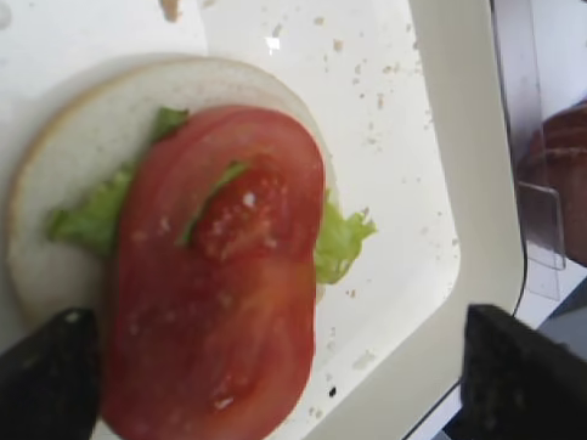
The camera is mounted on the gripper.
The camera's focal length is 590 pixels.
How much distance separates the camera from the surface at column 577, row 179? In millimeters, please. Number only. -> 216
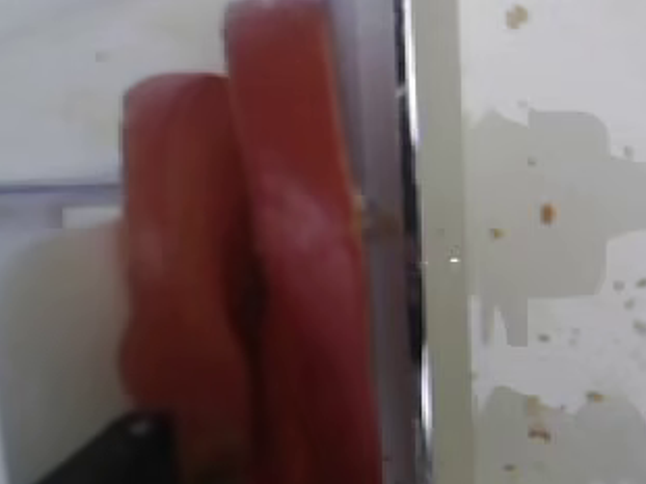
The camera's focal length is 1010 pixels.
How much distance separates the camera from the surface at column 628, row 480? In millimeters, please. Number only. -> 180
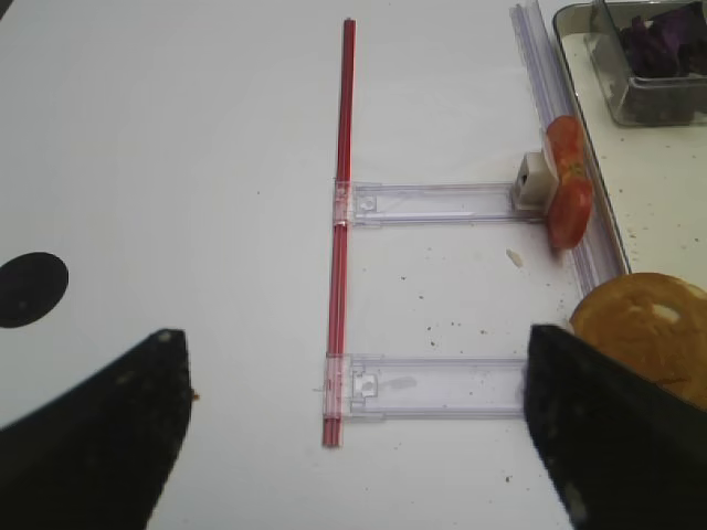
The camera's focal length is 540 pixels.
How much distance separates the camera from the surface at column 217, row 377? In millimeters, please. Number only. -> 344
